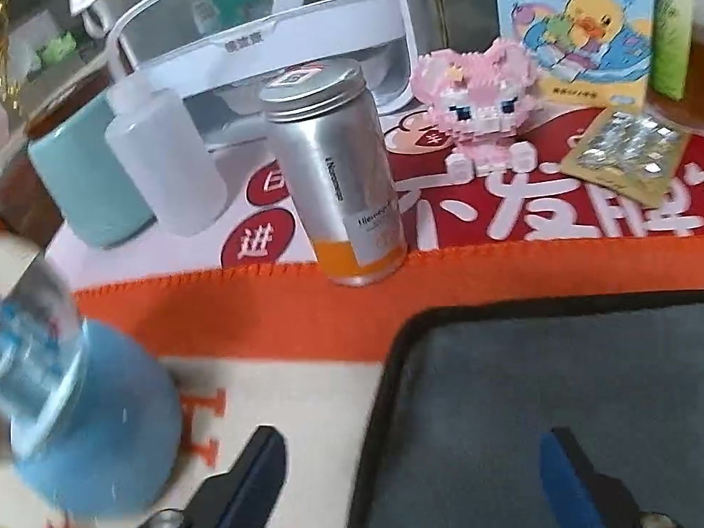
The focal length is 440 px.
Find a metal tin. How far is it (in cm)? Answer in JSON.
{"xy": [328, 144], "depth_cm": 17.7}
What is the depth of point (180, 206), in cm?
29.2
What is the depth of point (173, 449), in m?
0.189
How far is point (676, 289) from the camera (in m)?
0.205
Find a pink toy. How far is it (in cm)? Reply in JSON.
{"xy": [476, 98], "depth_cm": 23.9}
